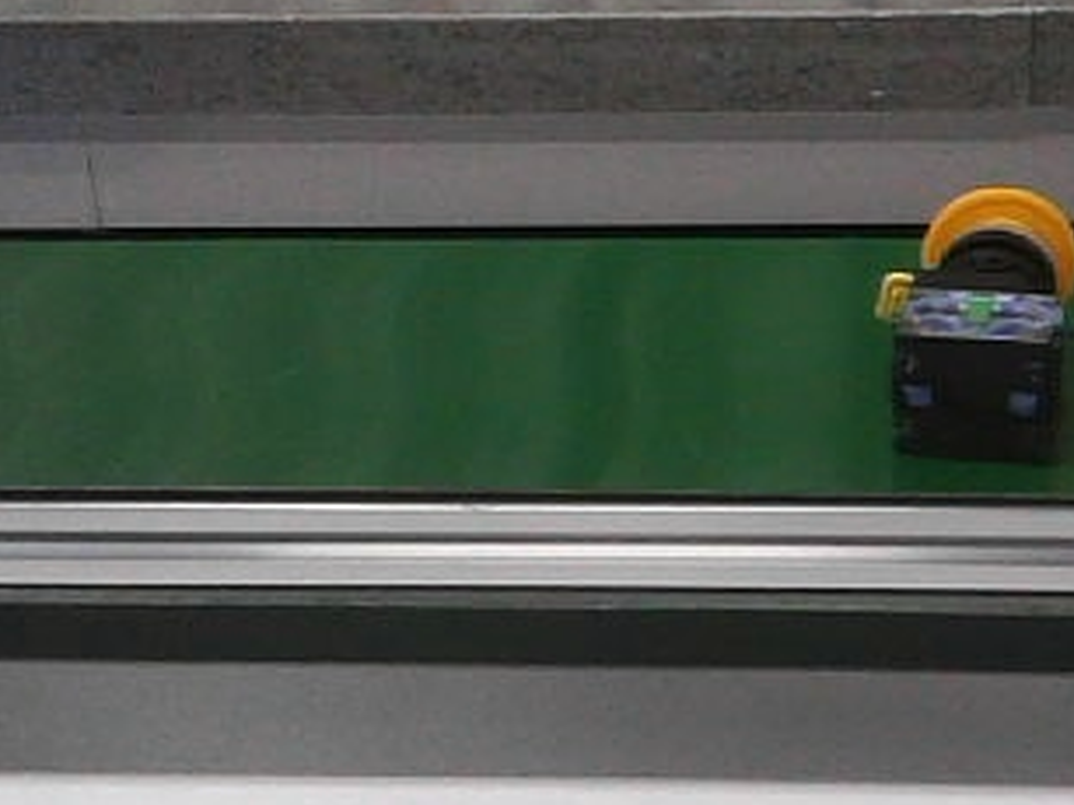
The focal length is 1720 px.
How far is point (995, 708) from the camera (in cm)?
40.1
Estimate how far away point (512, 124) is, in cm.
68.4
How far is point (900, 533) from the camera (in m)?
0.362
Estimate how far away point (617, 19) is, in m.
0.650
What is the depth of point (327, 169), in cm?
69.4
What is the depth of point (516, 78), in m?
0.659
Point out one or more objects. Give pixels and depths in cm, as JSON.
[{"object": "green belt conveyor", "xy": [599, 414], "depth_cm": 39.1}]
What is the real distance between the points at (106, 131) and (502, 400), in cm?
37.3
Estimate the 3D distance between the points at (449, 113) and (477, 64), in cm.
3.3
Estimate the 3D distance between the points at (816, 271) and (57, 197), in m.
0.387
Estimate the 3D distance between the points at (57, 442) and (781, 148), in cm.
36.4
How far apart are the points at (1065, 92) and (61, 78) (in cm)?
38.8
